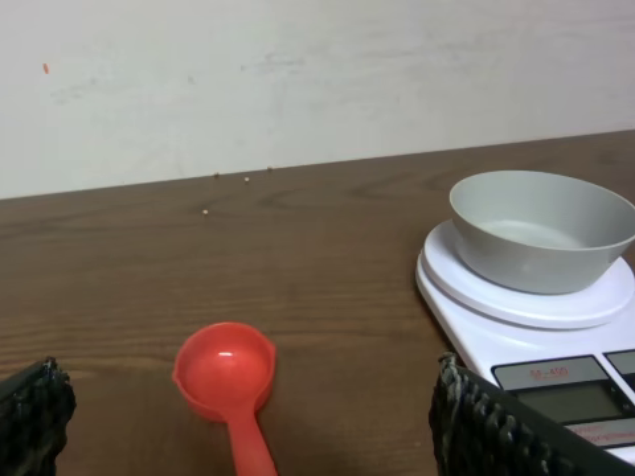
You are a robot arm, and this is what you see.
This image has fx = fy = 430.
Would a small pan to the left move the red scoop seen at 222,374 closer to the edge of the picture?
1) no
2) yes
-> 1
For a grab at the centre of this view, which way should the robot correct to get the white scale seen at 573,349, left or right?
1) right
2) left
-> 1
